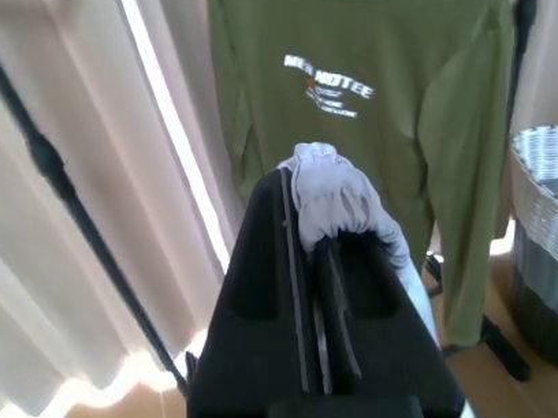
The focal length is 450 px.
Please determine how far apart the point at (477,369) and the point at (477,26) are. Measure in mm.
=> approximately 946 millimeters
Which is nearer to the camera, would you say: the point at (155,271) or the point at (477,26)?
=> the point at (477,26)
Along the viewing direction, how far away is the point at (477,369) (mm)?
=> approximately 1111 millimeters
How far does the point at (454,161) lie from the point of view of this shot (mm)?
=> approximately 559 millimeters
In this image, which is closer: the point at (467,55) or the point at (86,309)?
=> the point at (467,55)
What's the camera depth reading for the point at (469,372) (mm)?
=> approximately 1108 millimeters
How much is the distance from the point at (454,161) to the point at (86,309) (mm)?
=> approximately 884 millimeters
